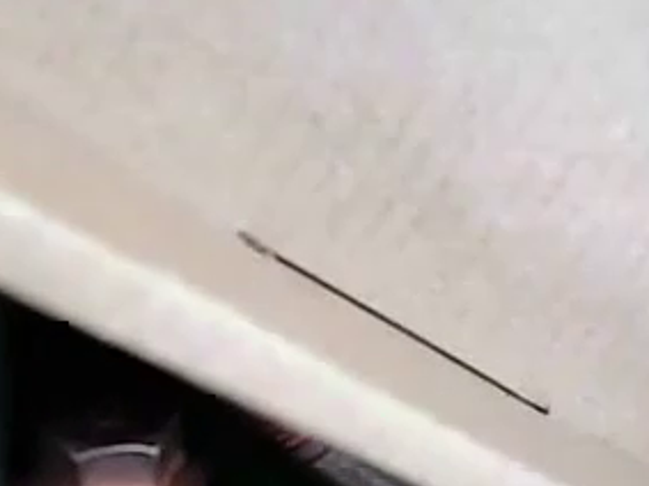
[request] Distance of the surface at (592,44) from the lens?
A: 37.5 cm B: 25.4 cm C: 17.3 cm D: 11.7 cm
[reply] D
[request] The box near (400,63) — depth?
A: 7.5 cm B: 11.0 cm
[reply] B
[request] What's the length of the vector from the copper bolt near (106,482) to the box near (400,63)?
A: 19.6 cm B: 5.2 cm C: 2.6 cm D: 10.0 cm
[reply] B
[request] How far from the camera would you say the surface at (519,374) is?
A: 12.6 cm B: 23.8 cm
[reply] A
